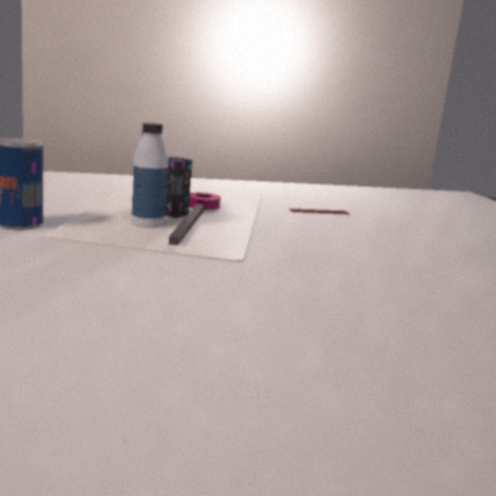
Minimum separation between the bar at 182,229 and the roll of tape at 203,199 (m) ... 0.013 m
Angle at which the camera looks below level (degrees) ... 17 degrees
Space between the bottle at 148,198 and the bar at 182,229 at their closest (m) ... 0.028 m
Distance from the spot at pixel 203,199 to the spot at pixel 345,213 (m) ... 0.273 m
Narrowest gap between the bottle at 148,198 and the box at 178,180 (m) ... 0.033 m
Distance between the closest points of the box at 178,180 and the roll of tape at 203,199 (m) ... 0.045 m
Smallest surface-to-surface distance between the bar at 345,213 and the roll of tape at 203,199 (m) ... 0.133 m
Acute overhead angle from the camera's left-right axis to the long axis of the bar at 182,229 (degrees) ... 85 degrees
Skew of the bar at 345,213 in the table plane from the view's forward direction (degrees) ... 76 degrees
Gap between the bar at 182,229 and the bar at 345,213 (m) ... 0.172 m
